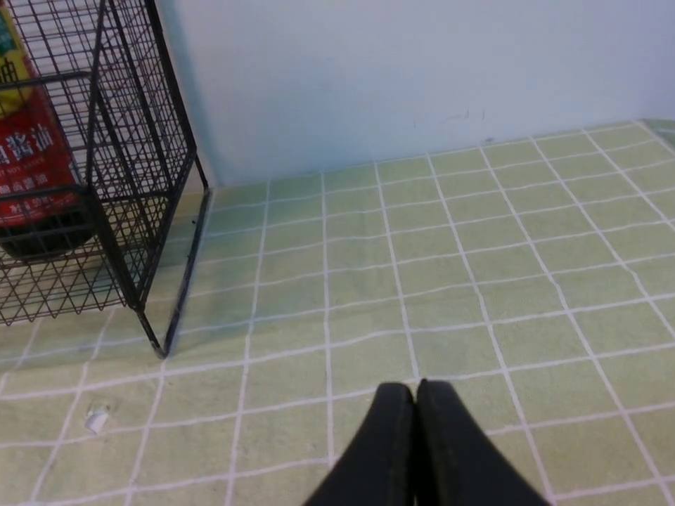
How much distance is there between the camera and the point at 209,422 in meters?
0.350

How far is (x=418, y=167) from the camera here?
56.6 cm

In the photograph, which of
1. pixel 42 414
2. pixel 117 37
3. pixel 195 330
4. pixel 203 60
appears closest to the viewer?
pixel 42 414

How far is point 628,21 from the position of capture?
1.742ft

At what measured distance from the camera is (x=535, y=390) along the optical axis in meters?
0.340

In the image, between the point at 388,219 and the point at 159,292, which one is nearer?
the point at 159,292

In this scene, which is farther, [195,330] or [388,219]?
[388,219]

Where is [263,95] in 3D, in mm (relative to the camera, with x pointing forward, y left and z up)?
(547, 62, 133)

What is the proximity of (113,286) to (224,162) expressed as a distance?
0.168 meters

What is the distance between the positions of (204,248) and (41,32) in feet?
0.687

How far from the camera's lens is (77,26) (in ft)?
1.677

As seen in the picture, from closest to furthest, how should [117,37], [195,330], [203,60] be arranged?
1. [195,330]
2. [117,37]
3. [203,60]

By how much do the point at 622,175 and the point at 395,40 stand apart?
21.7cm

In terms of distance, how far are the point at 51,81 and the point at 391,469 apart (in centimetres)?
34.5

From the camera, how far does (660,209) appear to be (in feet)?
1.526

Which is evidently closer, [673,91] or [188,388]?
[188,388]

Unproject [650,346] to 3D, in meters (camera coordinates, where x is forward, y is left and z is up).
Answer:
(0.355, -0.179, -0.054)

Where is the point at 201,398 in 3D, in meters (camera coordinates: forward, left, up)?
(0.365, 0.076, -0.082)

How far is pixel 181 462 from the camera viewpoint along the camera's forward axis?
0.331 m

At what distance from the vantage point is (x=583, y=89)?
56.3cm

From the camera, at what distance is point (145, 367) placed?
0.394 meters

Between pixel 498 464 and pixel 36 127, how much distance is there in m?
0.392

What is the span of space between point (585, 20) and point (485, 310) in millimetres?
290
